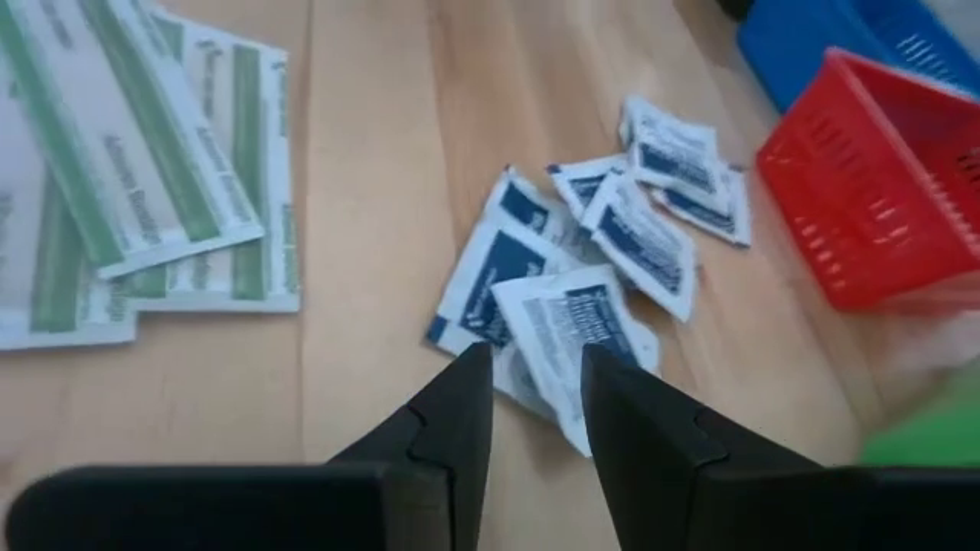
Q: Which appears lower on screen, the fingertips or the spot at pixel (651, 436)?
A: The spot at pixel (651, 436)
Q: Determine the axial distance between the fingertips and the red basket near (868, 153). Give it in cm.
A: 11.0 cm
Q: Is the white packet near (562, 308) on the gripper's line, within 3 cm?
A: Yes
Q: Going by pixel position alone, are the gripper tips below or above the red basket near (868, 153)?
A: Below
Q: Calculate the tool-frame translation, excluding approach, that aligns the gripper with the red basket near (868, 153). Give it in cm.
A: 14.3 cm to the right; 3.2 cm up
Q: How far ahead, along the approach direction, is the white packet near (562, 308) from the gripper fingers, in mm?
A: 43 mm
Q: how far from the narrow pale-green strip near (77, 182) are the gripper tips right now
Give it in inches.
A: 4.4 in
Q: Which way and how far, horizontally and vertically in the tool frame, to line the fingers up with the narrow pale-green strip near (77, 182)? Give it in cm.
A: 10.5 cm to the left; 3.6 cm up
